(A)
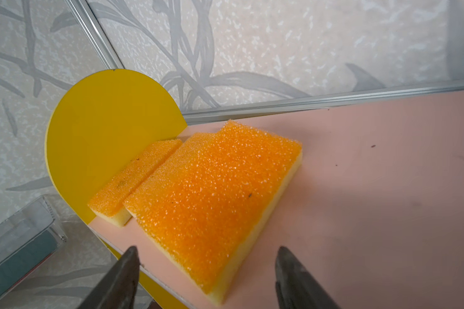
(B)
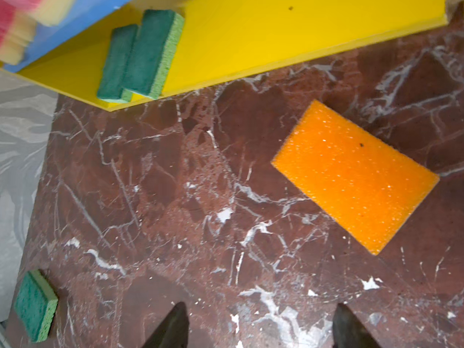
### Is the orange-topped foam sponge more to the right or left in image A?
Left.

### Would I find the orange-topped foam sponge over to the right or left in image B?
Right.

